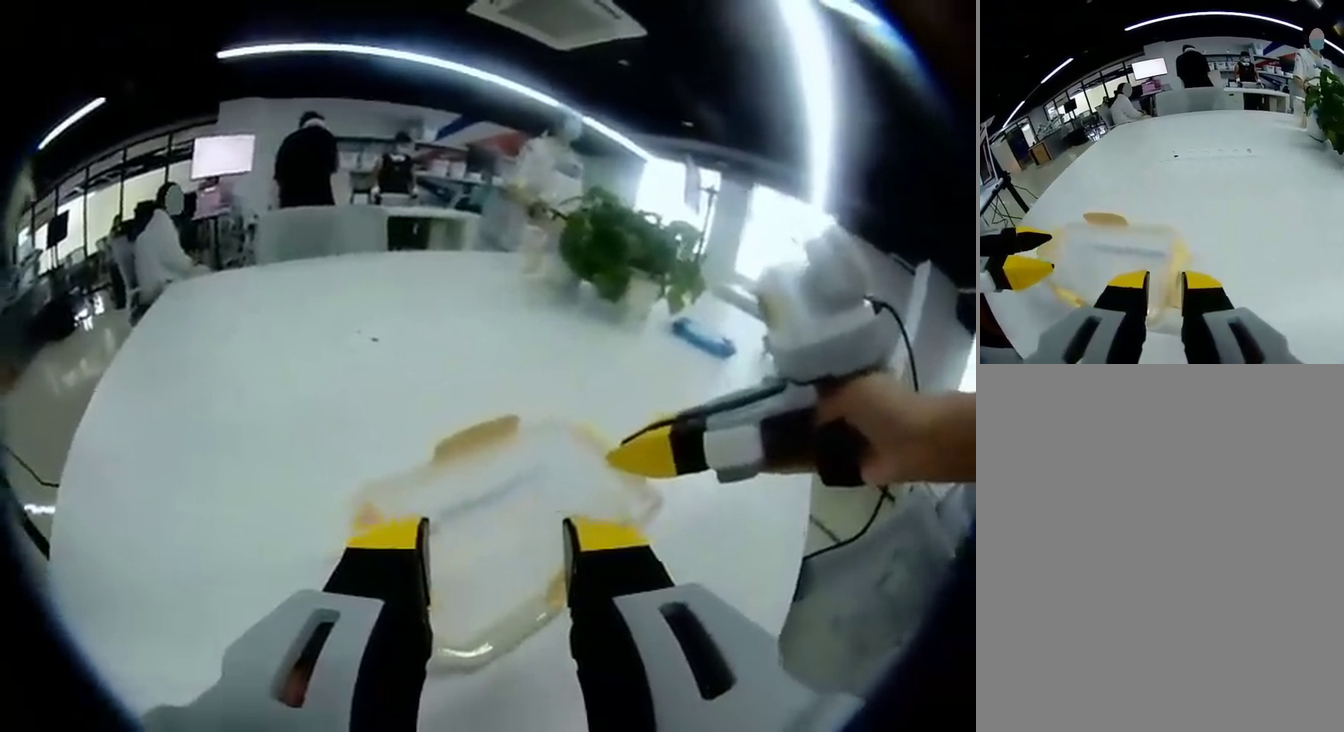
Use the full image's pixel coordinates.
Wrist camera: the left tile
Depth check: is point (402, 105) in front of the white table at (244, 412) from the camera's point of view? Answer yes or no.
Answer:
no
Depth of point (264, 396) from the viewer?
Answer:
29.1 centimeters
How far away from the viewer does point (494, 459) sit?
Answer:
28.5 centimeters
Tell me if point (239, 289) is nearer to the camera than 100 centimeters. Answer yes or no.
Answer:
yes
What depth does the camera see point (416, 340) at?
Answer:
45.7 centimeters
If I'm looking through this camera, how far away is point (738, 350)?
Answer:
72.7 centimeters
